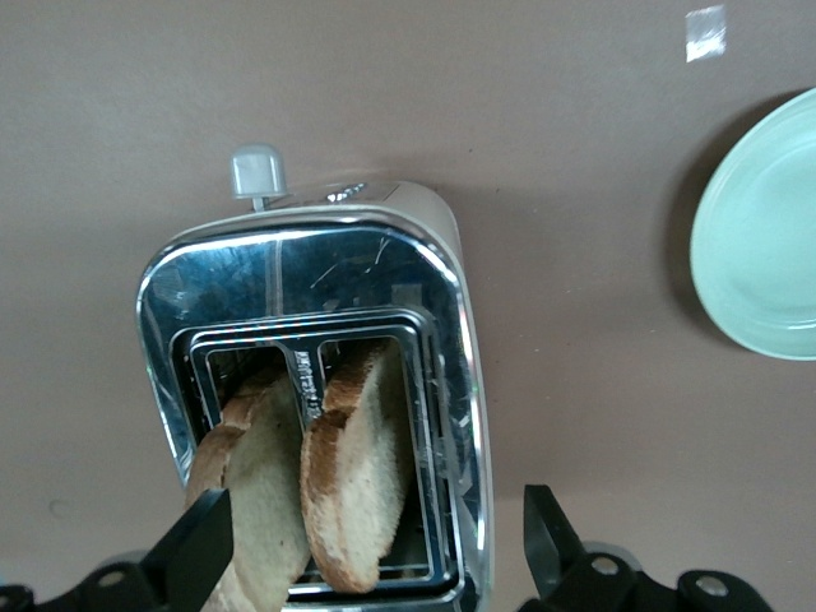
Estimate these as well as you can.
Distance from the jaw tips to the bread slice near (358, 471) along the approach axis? 1.9 in
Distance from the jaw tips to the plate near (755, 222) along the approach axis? 8.0 in
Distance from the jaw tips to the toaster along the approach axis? 1.8 in
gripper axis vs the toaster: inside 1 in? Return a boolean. false
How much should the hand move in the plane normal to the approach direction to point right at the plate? 10.3 in right / 4.3 in up
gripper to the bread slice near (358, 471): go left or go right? left
